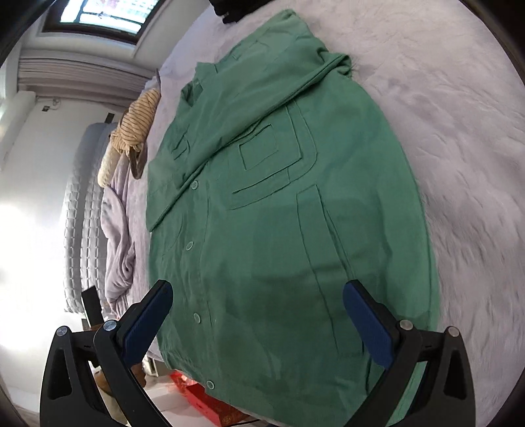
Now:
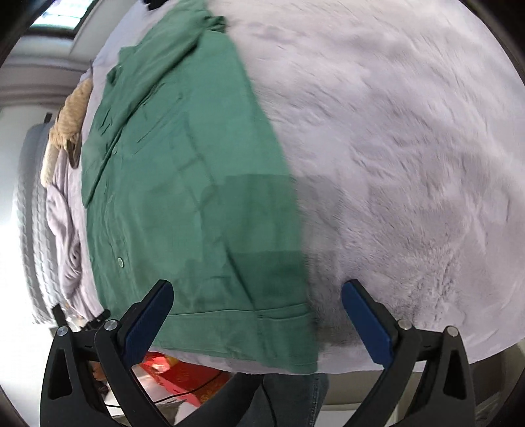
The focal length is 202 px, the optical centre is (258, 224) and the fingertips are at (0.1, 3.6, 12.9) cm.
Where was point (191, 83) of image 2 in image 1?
[317, 141]
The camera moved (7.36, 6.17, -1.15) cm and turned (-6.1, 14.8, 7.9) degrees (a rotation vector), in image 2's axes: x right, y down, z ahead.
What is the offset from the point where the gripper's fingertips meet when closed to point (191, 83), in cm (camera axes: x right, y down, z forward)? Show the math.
Match in image 1: (317, 141)
Lens distortion: too large to triangulate
Depth ≈ 18.2 cm
Right of the camera ≈ -7.6 cm
Down from the camera ≈ -16.1 cm
Offset = (right, down, depth) − fingertips = (-7.6, -16.1, 18.2) − (0.1, 3.6, 12.9) = (-7.7, -19.7, 5.3) cm
Between the fingers? no
